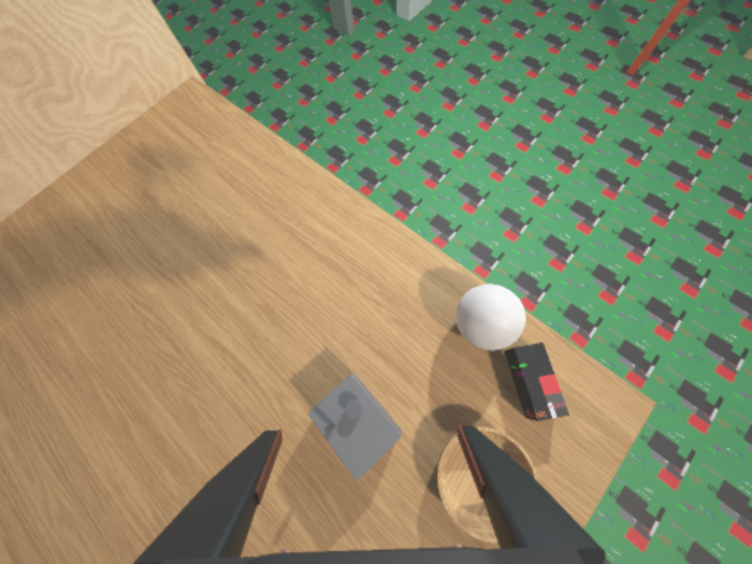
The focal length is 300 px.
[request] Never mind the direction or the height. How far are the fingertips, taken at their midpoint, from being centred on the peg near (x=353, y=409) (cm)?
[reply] 3
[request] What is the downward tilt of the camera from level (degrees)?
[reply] 71
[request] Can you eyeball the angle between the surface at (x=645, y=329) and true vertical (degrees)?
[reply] 90
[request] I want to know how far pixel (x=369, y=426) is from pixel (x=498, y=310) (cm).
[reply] 16
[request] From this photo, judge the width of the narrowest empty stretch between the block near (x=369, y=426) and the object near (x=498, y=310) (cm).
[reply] 11
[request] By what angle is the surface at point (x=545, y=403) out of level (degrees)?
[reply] 0
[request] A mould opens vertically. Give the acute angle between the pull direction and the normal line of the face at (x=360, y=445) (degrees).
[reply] 0
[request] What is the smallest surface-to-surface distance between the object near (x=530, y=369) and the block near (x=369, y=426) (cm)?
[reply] 13
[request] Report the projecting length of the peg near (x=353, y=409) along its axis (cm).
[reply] 1
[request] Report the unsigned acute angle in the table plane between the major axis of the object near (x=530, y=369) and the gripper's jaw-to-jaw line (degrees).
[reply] 81
